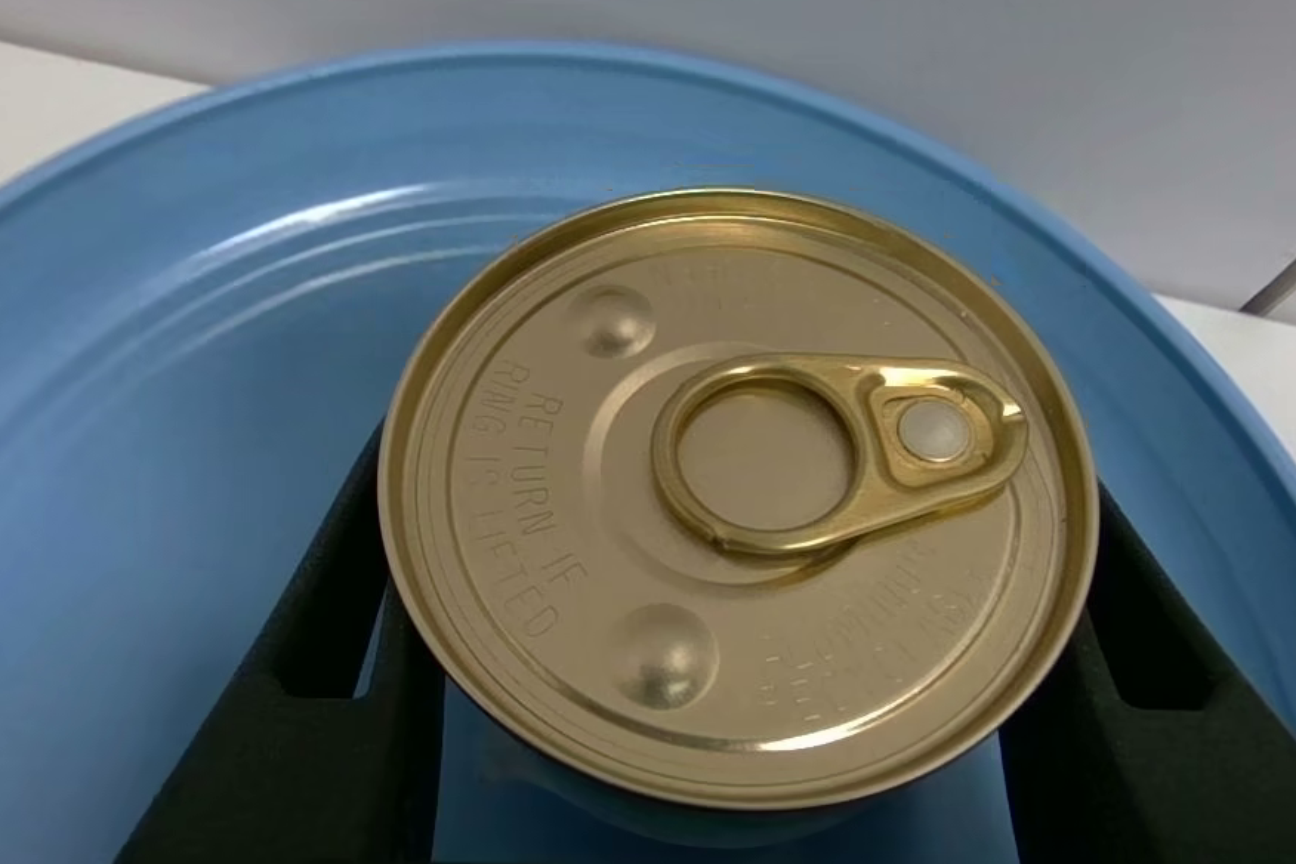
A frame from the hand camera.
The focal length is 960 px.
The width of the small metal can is 66 millimeters.
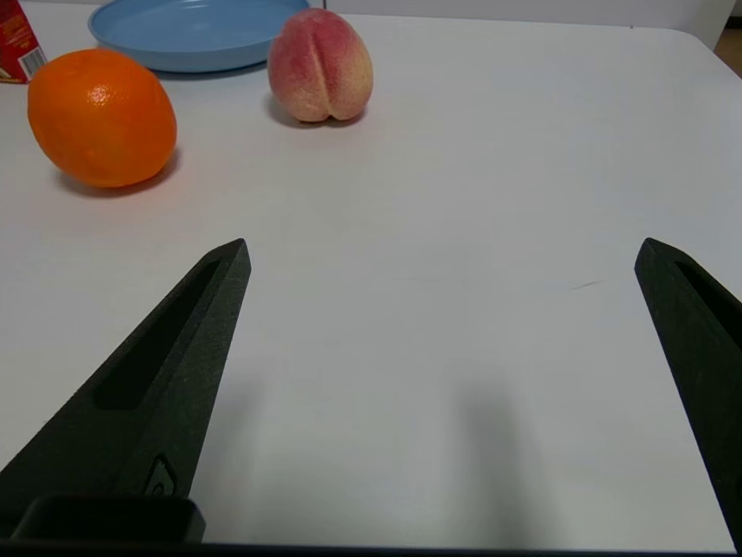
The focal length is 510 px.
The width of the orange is 73 millimeters.
